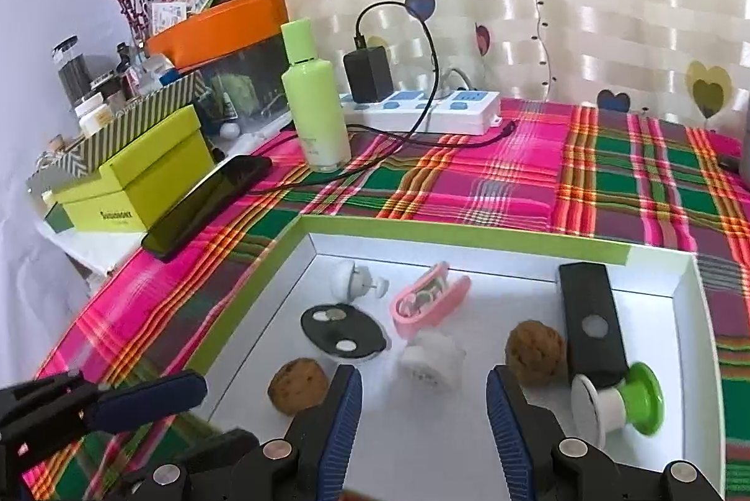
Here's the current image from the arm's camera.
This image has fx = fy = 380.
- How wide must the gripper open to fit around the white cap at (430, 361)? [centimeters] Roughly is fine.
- 3 centimeters.
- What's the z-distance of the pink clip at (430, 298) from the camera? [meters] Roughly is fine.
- 0.20 meters.
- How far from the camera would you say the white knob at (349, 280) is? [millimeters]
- 213 millimeters.
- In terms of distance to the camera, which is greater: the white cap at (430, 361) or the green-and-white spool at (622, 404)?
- The white cap.
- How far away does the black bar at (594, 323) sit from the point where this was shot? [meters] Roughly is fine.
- 0.16 meters.
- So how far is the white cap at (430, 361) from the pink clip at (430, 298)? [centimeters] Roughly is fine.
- 5 centimeters.
